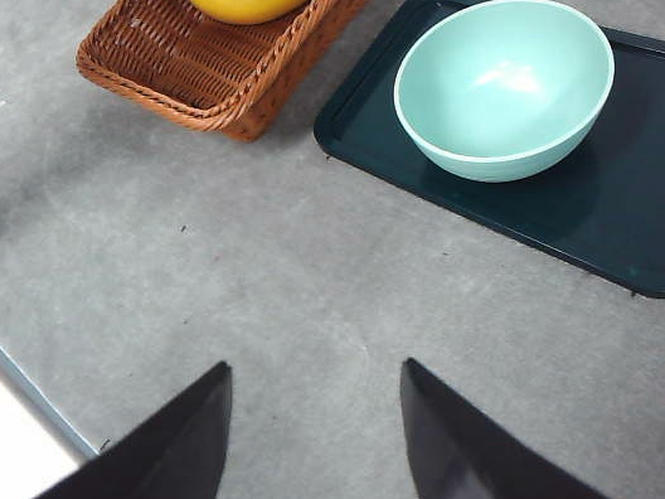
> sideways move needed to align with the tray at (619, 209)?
right by 17.5cm
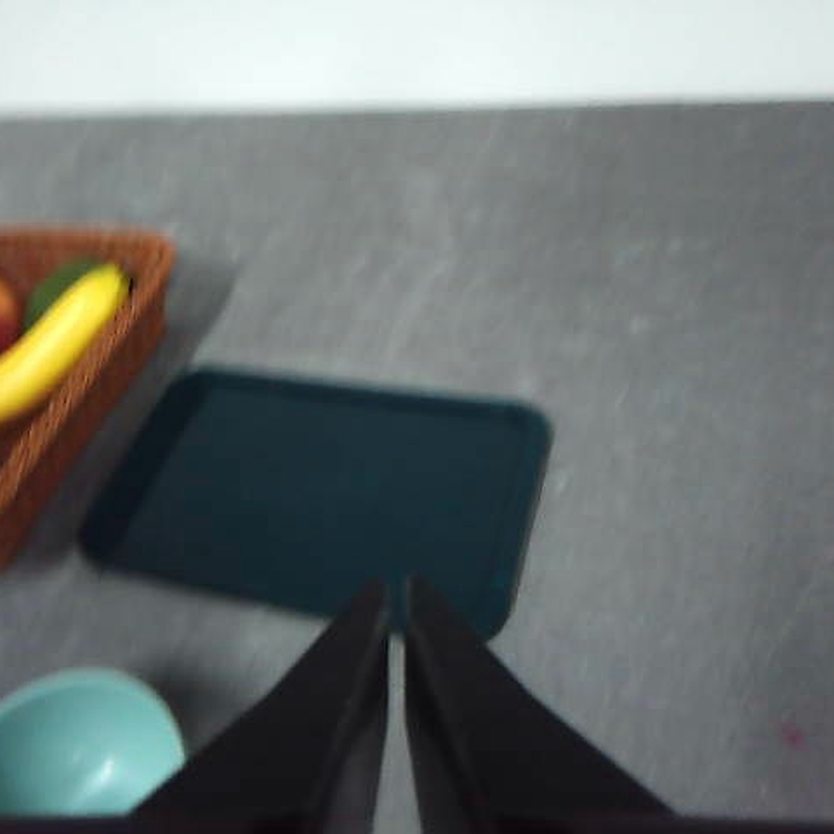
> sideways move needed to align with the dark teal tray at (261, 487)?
left by 8.1cm
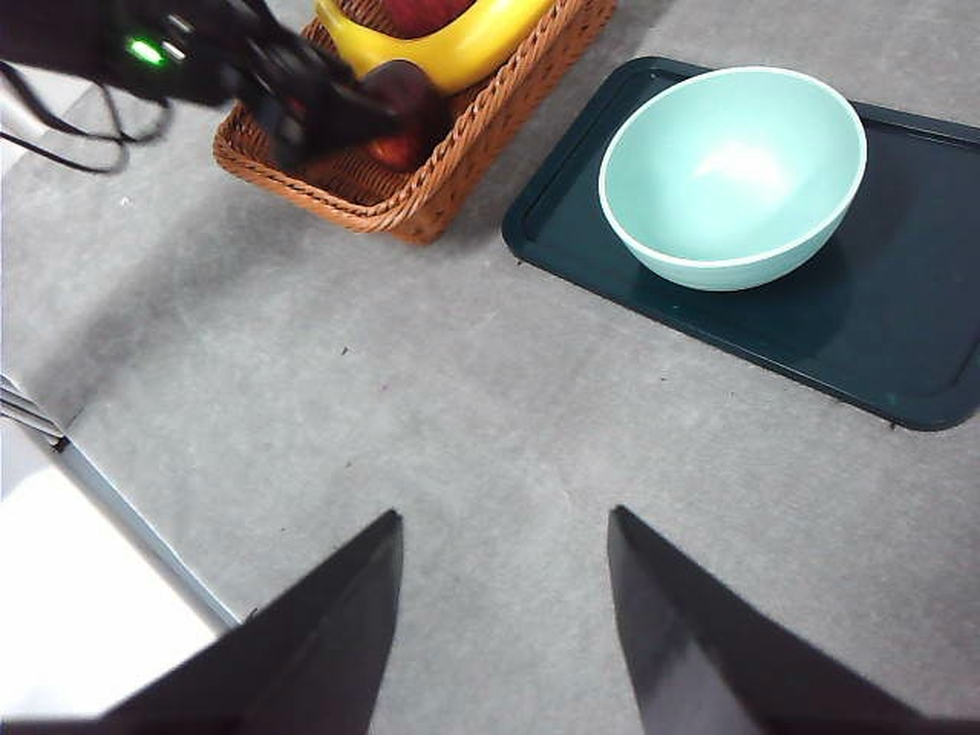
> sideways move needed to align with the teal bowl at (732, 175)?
right by 12.7cm
